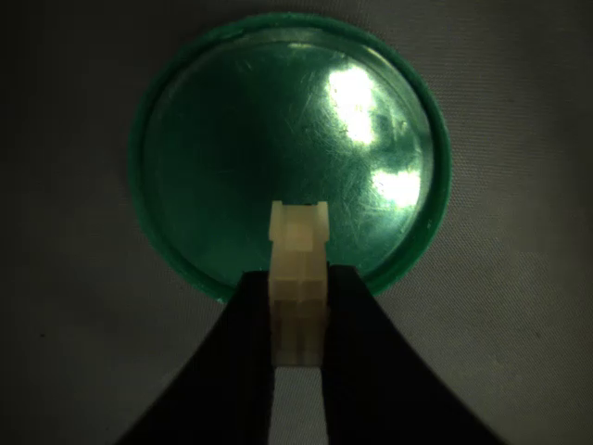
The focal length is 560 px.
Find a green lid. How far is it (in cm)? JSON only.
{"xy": [293, 108], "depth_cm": 18.3}
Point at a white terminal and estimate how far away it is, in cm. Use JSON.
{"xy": [295, 286], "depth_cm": 10.5}
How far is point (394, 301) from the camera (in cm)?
23.2
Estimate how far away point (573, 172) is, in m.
0.210
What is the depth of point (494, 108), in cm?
19.5
